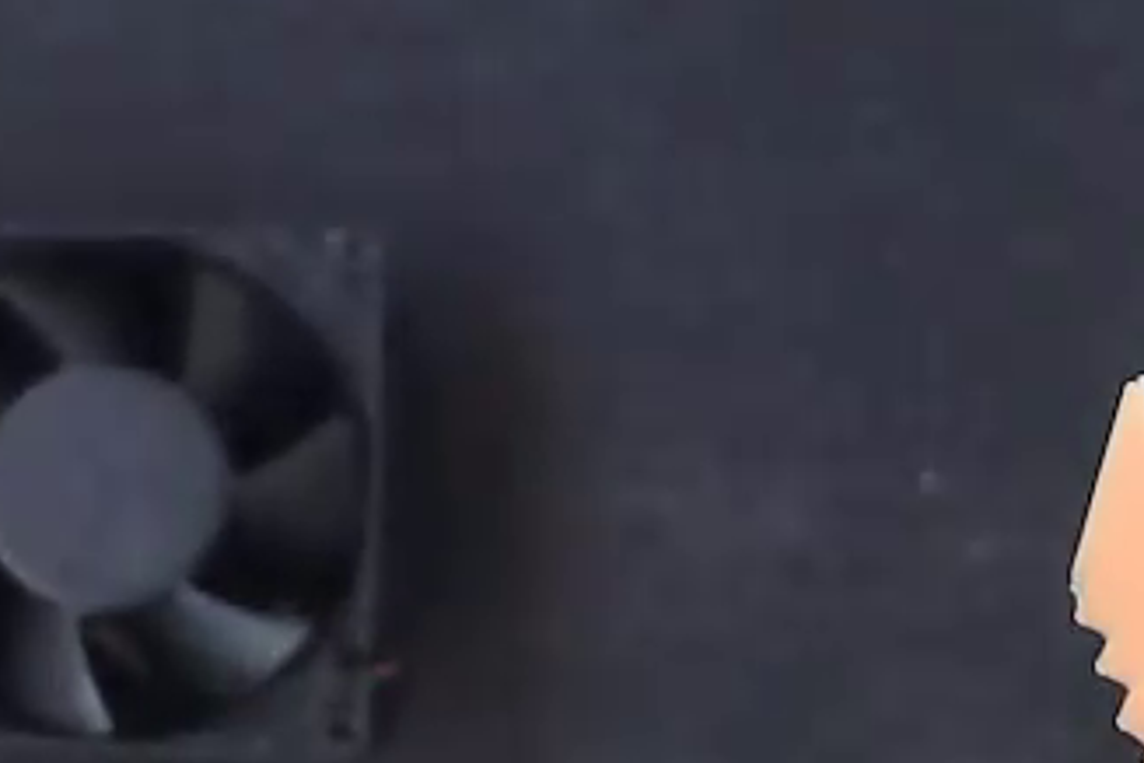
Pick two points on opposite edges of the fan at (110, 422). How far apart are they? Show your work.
True size ≈ 8.5 cm
Edge pixels: (110, 243), (110, 736)
Apparent size = 736 − 243 = 493 px
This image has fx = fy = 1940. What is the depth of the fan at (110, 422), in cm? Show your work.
Depth = focal length × true size / apparent size = 1940 × 8.5 / 493 = 33.4 cm
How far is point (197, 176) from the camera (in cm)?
36.4
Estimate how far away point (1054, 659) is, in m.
0.326
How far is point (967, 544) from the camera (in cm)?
33.3
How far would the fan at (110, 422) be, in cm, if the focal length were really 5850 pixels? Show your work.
Depth = focal length × true size / apparent size = 5850 × 8.5 / 493 = 100.9 cm
